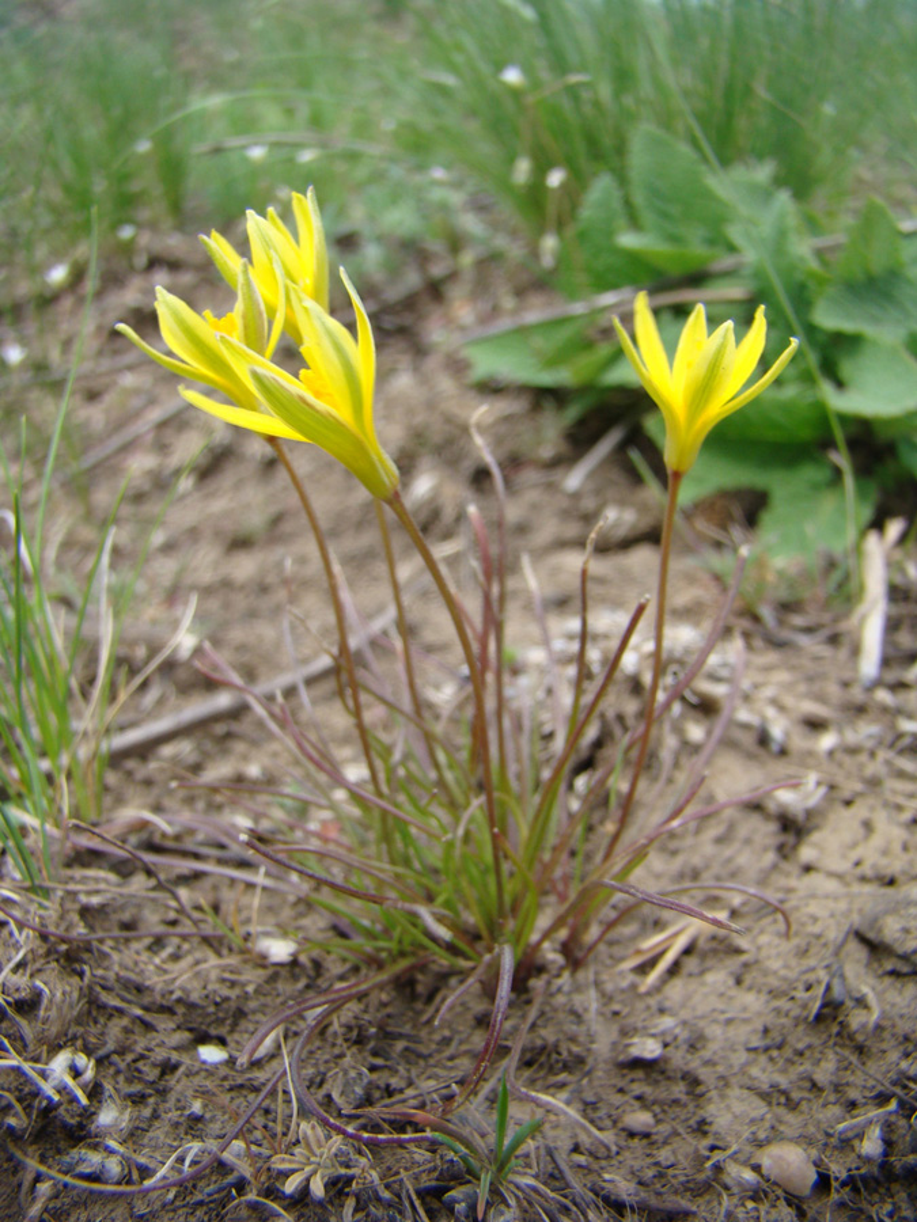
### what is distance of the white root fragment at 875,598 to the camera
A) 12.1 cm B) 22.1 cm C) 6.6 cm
B

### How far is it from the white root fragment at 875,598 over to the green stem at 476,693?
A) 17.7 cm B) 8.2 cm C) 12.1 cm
C

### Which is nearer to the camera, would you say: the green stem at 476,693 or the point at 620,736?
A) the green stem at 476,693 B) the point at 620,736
A

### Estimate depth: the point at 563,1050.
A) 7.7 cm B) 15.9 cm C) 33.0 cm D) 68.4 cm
B

